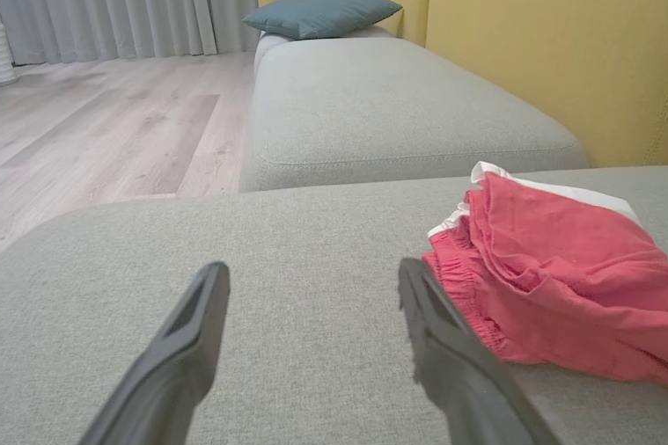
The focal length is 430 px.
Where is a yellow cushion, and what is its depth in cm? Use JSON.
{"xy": [665, 16], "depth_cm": 56.4}
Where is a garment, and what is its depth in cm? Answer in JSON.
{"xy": [571, 295], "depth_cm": 20.3}
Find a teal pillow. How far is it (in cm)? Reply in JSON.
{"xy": [325, 13], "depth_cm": 158.0}
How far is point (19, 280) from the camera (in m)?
0.362
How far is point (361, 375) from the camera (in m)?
0.249
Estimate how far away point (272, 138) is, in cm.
70.6
